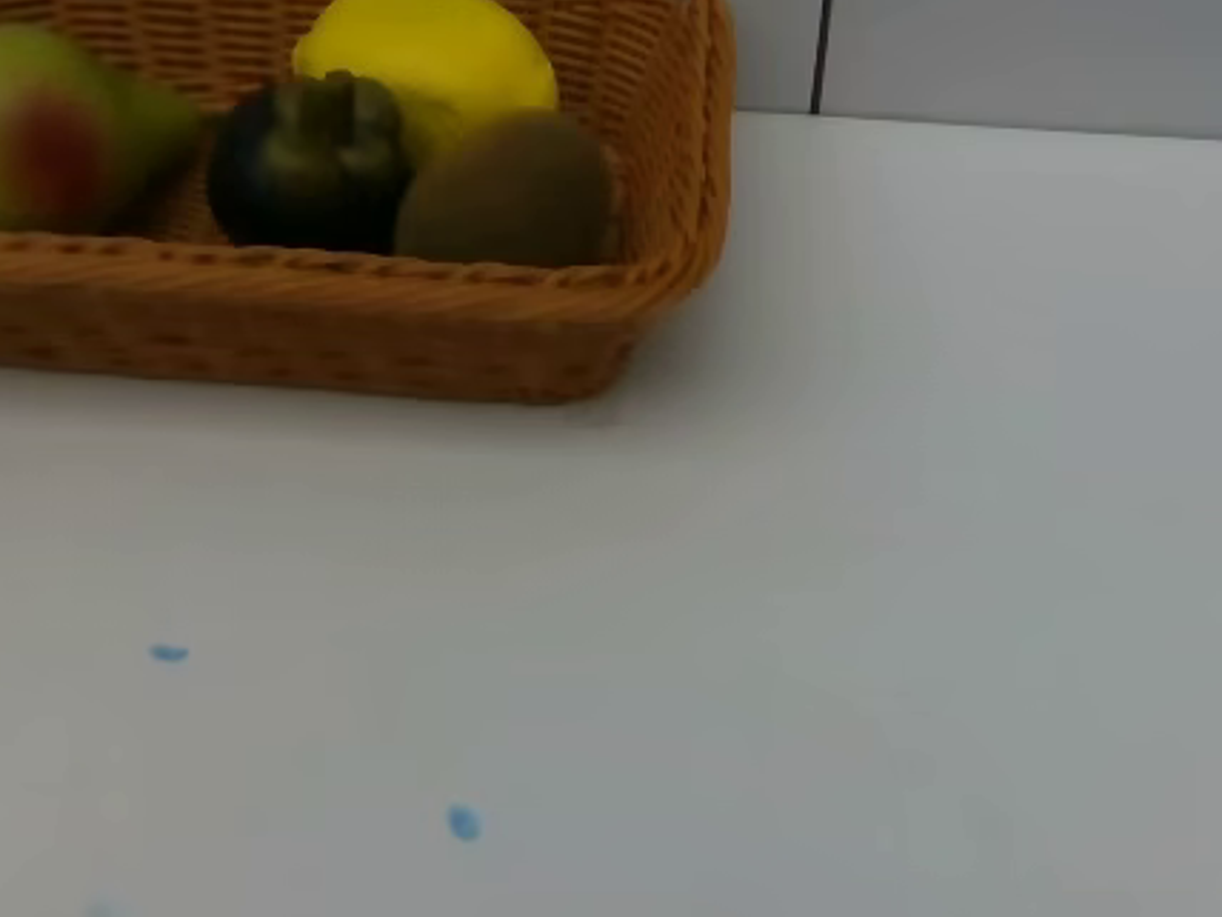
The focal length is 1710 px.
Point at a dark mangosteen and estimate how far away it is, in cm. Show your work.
Pixel: (318, 161)
Endpoints: (213, 153), (413, 166)
Size in the image = sqrt((413 - 213)^2 + (166 - 153)^2) = 200 px
Physical size: about 6.4 cm
Distance = focal length * physical size / size in the image = 1710 * 6.4 / 200 = 54.7 cm
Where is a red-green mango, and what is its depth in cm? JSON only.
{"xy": [21, 124], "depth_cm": 54.1}
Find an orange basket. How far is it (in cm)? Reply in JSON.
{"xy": [232, 324], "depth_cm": 54.5}
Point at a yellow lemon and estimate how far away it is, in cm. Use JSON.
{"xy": [432, 52], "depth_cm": 59.5}
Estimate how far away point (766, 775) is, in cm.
48.8
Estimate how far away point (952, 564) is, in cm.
55.0
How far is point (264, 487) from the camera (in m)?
0.559
